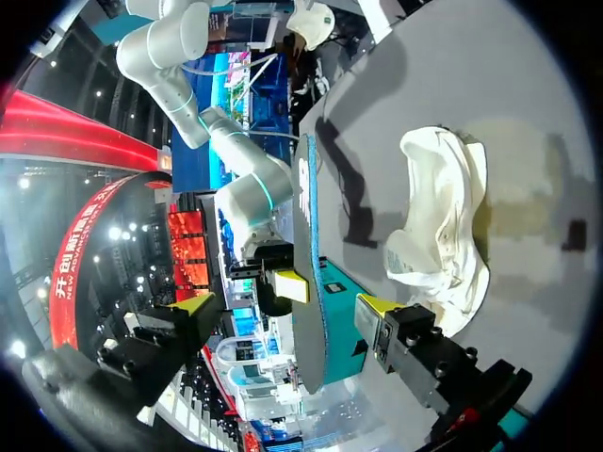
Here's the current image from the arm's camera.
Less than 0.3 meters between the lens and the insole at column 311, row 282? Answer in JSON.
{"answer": true}

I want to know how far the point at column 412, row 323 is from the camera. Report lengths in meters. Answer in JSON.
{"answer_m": 0.061}

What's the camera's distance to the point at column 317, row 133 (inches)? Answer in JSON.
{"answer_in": 28.3}

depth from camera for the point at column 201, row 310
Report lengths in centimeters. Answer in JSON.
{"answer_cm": 8.1}

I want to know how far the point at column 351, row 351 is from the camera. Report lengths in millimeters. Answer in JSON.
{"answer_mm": 452}

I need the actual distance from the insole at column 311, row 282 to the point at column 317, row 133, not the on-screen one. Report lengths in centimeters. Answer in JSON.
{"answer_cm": 69.5}

